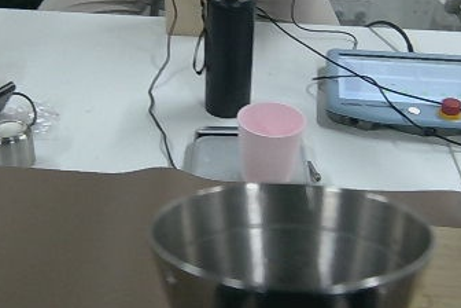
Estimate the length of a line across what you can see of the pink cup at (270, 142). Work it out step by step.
Real size ≈ 6.7 cm
Endpoints: (239, 142), (301, 142)
Apparent size = 301 - 239 = 62 px
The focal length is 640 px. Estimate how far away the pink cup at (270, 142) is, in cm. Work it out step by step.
Distance from the camera = focal length · real size / apparent size = 640 · 6.7 / 62 = 69.2 cm
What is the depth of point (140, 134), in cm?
90.2
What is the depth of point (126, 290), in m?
0.506
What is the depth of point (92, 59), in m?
1.110
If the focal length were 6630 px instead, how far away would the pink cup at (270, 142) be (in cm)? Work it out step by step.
Distance from the camera = focal length · real size / apparent size = 6630 · 6.7 / 62 = 716.5 cm
